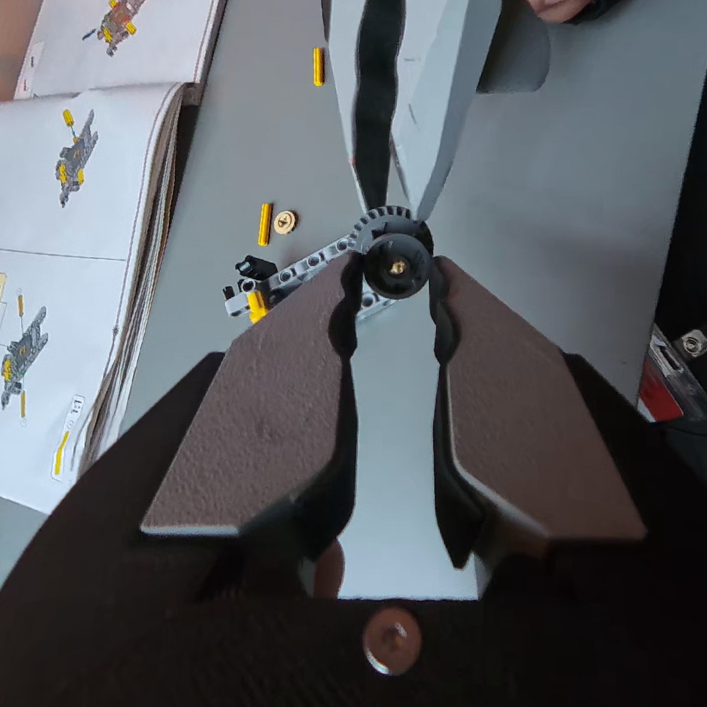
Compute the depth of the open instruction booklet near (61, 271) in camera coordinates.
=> 32.2 centimetres
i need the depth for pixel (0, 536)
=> 31.5 centimetres
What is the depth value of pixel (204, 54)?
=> 29.5 centimetres
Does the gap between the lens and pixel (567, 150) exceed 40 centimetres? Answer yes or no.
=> No
